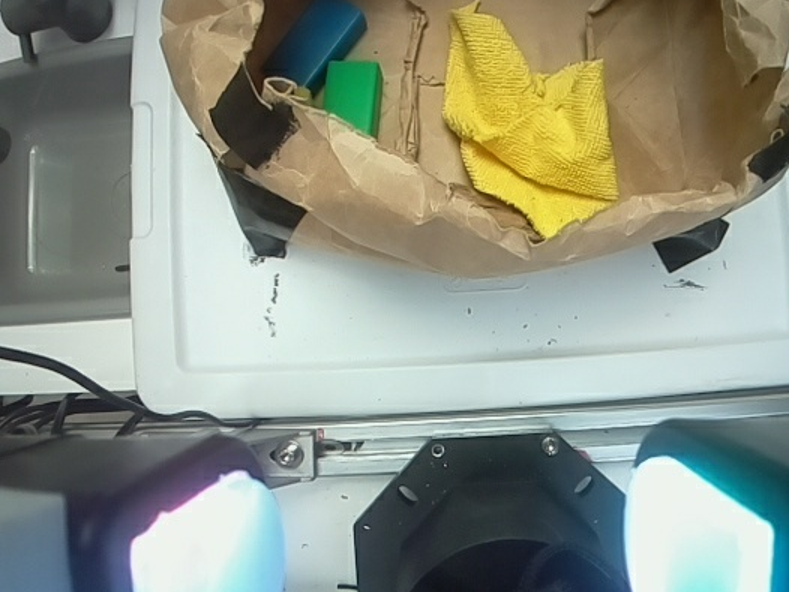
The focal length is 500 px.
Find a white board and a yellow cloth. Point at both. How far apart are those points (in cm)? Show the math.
White board: at (501, 331), depth ≈ 27.7 cm
Yellow cloth: at (531, 128), depth ≈ 26.0 cm
Gap across the image ≈ 11.0 cm
Depth gap = 27.7 - 26.0 = 1.7 cm
Straight-line distance = sqrt(gap across the image^2 + depth gap^2) = sqrt(11.0^2 + 1.7^2) = 11.1 cm
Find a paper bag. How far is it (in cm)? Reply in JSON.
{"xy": [428, 233], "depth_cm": 16.5}
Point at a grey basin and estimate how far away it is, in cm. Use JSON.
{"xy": [51, 195], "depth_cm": 33.5}
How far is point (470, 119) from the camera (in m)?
0.272
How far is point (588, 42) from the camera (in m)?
0.279
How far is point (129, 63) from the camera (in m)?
0.310
